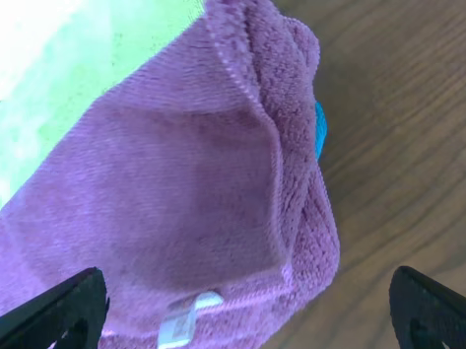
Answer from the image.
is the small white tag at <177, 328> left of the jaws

Yep.

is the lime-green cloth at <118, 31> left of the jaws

Yep.

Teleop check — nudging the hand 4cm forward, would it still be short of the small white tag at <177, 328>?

Nope.

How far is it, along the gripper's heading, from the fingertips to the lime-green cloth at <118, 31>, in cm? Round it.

About 15cm.

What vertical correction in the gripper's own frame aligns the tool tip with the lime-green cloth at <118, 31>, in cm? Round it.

Up by 7cm.

